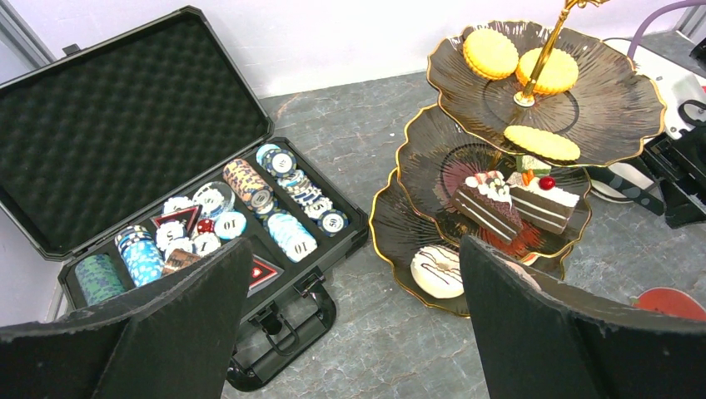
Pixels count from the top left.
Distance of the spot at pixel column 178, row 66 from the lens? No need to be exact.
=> 50 centimetres
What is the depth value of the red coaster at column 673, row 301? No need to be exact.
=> 42 centimetres
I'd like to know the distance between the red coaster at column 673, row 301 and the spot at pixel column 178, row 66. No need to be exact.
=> 70 centimetres
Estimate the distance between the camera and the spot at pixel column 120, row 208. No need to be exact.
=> 48 centimetres
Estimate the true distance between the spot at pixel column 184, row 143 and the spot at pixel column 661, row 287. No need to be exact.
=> 65 centimetres
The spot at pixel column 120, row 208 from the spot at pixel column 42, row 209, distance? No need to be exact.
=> 8 centimetres
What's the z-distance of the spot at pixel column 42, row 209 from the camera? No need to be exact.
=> 44 centimetres
